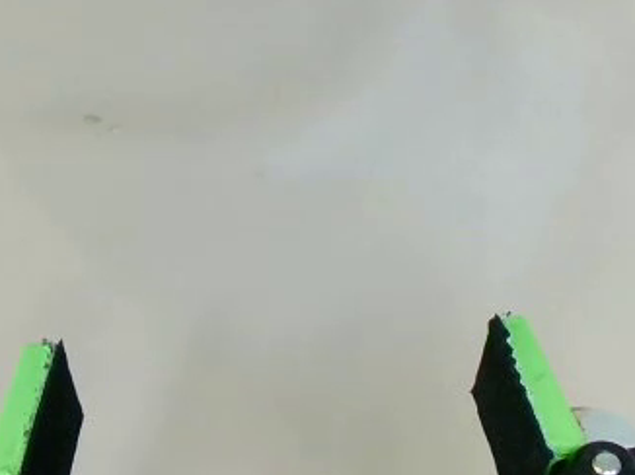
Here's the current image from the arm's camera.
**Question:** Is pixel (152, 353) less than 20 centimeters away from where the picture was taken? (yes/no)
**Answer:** no

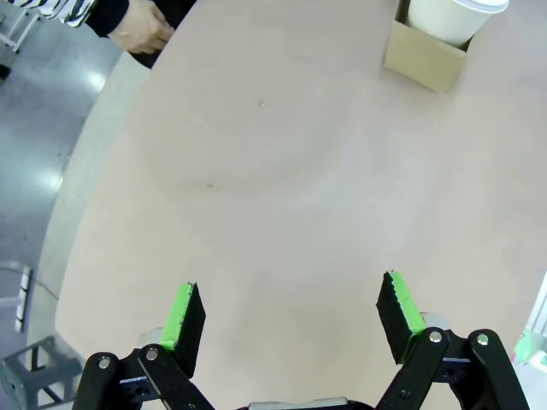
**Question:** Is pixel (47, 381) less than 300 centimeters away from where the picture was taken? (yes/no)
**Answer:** yes

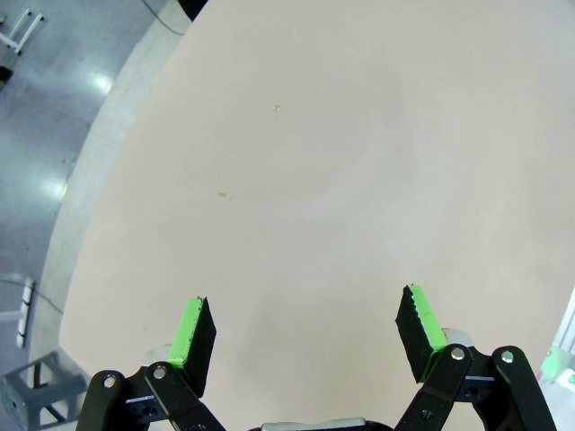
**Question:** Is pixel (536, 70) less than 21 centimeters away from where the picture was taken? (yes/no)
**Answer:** no

